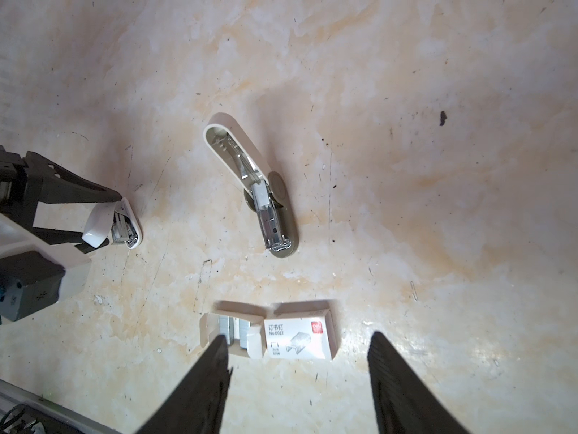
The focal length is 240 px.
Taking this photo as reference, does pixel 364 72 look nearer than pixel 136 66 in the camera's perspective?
Yes

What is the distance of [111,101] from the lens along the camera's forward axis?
12.74 inches

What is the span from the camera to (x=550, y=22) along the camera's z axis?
13.3 centimetres

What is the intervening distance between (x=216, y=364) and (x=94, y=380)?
0.40 metres

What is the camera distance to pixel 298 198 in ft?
0.68

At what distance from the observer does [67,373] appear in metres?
0.38

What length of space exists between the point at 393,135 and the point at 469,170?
0.173 feet

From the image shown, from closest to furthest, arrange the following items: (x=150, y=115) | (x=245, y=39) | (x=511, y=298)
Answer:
(x=511, y=298), (x=245, y=39), (x=150, y=115)

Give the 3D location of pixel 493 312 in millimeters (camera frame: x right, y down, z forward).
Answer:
(128, 56, 148)

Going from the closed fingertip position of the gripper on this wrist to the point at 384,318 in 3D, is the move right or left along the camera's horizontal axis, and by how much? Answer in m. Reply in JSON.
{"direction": "right", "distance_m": 0.068}

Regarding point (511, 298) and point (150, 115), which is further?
point (150, 115)

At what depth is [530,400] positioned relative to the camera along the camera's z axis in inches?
5.54

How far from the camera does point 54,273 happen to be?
0.17m

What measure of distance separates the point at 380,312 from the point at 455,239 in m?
0.07

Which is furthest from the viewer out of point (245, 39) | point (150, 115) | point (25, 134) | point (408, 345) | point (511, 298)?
point (25, 134)

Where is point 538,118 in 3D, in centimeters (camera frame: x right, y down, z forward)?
(14.7, -5.5, 13.6)

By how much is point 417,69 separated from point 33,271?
0.958 ft

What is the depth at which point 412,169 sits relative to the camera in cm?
16.7

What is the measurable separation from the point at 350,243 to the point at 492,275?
0.294 ft

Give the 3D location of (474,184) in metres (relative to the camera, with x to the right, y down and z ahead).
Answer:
(0.119, -0.019, 0.151)

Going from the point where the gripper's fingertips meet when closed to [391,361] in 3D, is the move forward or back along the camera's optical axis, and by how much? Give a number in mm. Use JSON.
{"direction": "back", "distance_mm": 19}

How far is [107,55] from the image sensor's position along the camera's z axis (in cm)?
32.7

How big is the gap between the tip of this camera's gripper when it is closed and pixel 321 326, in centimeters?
9.5

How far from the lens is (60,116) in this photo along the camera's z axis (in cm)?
38.3

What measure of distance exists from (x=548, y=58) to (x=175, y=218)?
322 millimetres

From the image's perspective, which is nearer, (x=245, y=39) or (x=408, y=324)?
(x=408, y=324)

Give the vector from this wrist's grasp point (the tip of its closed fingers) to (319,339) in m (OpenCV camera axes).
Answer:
(0.021, 0.037, 0.088)
